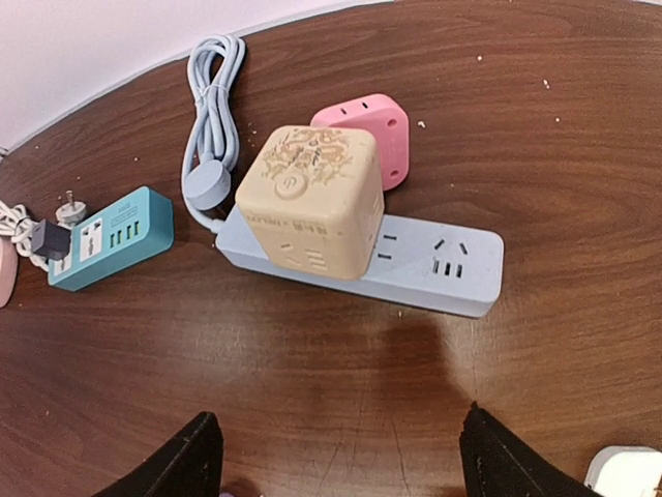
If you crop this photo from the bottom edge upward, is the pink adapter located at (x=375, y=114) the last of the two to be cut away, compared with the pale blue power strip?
yes

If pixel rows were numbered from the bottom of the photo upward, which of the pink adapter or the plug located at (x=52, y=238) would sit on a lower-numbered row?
the plug

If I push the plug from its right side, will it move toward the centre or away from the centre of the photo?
away from the centre

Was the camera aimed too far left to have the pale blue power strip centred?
no

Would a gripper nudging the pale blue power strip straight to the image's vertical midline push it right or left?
right

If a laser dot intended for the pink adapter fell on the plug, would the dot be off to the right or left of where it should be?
left

